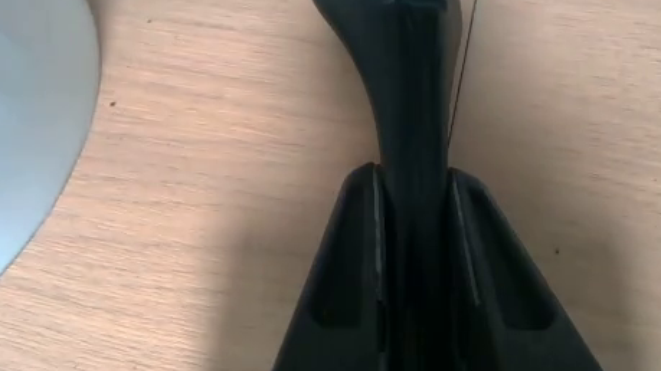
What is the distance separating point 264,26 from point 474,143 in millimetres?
91

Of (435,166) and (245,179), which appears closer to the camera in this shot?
(435,166)

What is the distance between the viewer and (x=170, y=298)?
14.3 centimetres

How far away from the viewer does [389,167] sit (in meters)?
0.12

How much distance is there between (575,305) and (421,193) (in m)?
0.06

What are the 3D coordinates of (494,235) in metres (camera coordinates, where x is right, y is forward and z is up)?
(0.036, 0.099, -0.011)

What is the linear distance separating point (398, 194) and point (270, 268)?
5.1 centimetres

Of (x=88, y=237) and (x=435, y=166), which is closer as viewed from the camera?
(x=435, y=166)

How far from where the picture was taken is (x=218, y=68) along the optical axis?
0.18 metres

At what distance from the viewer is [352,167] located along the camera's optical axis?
0.15 m

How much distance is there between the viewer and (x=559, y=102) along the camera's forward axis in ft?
0.51

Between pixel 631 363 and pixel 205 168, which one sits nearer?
pixel 631 363

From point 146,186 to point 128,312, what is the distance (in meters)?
0.04

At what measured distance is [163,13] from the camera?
0.621 ft

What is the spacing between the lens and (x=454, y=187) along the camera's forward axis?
0.11 meters

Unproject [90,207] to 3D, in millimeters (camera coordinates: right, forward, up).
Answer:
(-77, 160, -7)

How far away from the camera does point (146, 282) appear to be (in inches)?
5.74

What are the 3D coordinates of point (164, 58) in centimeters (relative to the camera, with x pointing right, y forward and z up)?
(-6.0, 18.0, 4.7)

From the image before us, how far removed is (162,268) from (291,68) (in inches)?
3.19

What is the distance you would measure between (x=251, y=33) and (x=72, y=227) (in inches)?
3.58

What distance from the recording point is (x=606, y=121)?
5.88 inches
